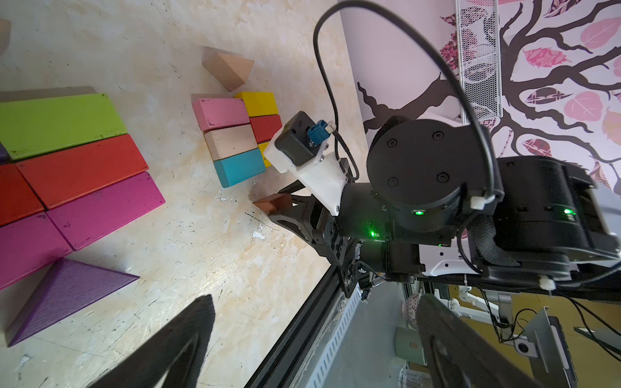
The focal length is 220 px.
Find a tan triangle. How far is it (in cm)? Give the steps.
Pixel: (230, 68)
Endpoints: (217, 79), (239, 57)
Span in pixels = √((239 - 217)² + (79 - 57)²) = 31 px
True span ≈ 3.6 cm
Distance from the camera = focal length · true span / span in pixels = 220 · 3.6 / 31 = 25.5 cm
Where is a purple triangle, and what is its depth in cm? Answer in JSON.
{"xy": [67, 295], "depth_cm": 12.6}
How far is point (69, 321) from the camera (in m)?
0.144
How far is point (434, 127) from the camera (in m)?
0.143
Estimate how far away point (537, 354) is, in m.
0.674
